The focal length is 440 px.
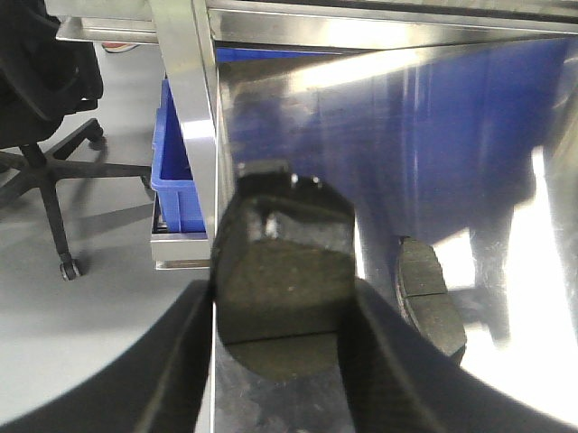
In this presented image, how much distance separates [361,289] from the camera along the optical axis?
109 millimetres

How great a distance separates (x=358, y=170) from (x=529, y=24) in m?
0.379

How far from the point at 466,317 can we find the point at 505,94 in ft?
1.008

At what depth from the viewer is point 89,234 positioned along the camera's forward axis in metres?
1.415

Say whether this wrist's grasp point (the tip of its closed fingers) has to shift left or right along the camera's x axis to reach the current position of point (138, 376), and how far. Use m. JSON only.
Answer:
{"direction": "left", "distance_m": 0.023}

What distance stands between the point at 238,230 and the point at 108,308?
1.259 meters

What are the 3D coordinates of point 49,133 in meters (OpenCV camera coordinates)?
(-0.545, -0.156, 1.073)

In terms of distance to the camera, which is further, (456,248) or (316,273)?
(456,248)

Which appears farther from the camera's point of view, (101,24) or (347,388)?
(101,24)

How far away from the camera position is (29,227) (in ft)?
4.713

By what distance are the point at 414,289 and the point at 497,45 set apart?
419mm

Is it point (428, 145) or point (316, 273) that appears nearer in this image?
point (316, 273)

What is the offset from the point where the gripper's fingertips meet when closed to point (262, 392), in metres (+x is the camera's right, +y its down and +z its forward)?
(-0.010, 0.100, 0.178)

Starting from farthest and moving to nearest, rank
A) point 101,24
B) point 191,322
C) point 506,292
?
1. point 101,24
2. point 506,292
3. point 191,322

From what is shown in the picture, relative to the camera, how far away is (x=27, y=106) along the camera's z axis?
3.328 ft

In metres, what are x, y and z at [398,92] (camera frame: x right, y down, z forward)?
(0.143, -0.125, 0.529)

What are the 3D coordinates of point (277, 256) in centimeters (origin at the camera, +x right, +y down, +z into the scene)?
(0.0, 1.2, 9.4)

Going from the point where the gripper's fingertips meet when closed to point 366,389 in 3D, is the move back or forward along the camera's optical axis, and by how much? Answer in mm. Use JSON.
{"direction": "back", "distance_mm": 27}

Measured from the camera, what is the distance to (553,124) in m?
0.480

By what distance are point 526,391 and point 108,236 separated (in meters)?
1.307

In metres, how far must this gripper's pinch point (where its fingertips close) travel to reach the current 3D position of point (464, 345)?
0.240

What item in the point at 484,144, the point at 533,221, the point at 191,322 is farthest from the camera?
the point at 484,144

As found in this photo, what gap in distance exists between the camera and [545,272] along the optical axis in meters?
0.356

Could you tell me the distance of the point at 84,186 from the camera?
1548 millimetres

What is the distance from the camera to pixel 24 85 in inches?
37.67

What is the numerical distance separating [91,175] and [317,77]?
39.97 inches

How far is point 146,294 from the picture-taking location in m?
1.257
